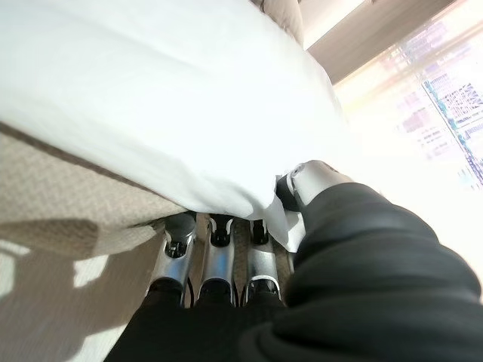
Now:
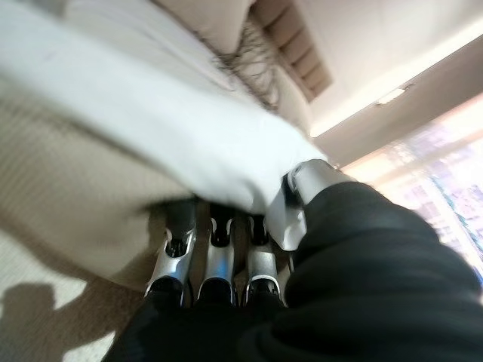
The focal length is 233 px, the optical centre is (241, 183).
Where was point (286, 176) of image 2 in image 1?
moved
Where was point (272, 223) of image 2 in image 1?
moved
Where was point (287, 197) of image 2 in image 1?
moved
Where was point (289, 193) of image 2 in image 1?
moved
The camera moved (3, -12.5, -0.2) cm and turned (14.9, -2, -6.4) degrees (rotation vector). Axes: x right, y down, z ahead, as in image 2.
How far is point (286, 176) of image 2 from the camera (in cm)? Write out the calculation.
Same point in image 1: it moved, so can't triangulate
Depth ~ 11.8 cm
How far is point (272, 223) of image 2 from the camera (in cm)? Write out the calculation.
Same point in image 1: it moved, so can't triangulate
Depth ~ 11.8 cm
